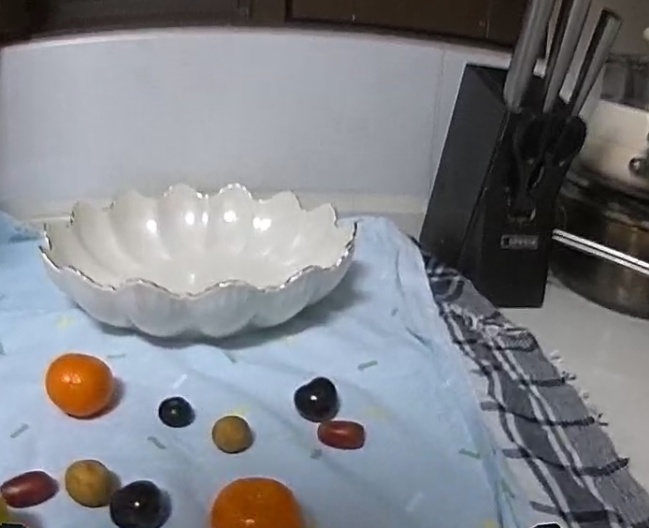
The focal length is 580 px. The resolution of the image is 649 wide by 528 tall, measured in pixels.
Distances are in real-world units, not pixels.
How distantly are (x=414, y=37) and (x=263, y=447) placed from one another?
0.544 m

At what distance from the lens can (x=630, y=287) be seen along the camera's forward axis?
56.6 cm

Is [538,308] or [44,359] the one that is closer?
[44,359]

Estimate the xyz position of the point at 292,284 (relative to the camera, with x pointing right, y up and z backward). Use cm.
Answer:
(-2.3, -1.4, -41.4)

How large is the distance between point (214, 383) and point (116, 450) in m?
0.092

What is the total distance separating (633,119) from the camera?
54.2 centimetres

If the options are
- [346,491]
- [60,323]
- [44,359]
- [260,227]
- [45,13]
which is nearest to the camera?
[346,491]

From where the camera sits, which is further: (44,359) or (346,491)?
(44,359)

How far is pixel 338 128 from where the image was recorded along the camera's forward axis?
65.9 centimetres

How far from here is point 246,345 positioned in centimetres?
44.1

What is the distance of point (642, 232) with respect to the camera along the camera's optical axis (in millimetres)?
541

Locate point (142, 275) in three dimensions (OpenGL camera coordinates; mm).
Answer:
(-181, -9, -559)

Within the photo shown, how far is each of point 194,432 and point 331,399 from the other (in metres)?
0.089

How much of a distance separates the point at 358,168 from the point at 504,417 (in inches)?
15.02

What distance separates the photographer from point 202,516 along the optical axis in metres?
0.271

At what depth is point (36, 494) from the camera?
0.265 m

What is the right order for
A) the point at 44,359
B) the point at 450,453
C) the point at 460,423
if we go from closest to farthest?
the point at 450,453 → the point at 460,423 → the point at 44,359

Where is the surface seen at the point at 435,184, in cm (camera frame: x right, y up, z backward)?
(12.5, 9.1, -64.1)

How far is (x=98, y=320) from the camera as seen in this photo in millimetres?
462

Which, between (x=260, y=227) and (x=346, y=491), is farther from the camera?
(x=260, y=227)

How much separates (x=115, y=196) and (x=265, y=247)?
0.633 feet

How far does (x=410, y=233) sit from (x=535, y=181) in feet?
0.684

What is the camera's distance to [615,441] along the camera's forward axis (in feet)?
1.191
